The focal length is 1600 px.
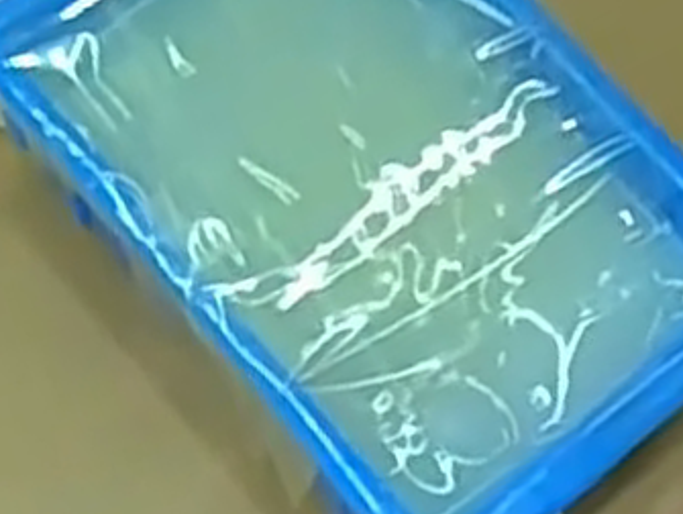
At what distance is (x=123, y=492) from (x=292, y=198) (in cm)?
7.7

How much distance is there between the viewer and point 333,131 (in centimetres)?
31.2

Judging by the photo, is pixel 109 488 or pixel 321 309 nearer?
pixel 321 309

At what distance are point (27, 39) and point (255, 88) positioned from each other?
4.5 cm

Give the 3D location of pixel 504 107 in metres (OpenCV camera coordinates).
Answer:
(0.032, -0.029, 0.313)

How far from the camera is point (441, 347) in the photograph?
11.97 inches

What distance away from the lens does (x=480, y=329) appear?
305 mm

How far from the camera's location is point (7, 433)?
34.0 centimetres

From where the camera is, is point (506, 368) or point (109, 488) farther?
point (109, 488)

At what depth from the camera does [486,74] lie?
315 millimetres

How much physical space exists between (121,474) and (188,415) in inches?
0.74

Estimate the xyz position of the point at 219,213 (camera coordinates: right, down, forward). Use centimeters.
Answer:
(-2.3, -0.8, 30.4)

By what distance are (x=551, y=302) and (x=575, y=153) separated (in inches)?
1.17

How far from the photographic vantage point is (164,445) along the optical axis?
33.8cm

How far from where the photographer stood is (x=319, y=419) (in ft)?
0.956

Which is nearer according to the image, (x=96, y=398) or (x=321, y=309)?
(x=321, y=309)

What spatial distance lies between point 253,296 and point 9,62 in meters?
0.066

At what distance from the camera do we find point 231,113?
0.313 meters

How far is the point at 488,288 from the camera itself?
1.006ft

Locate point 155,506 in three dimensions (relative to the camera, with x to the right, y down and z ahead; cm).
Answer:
(-3.9, 5.3, 33.5)

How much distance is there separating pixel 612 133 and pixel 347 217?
0.055 metres
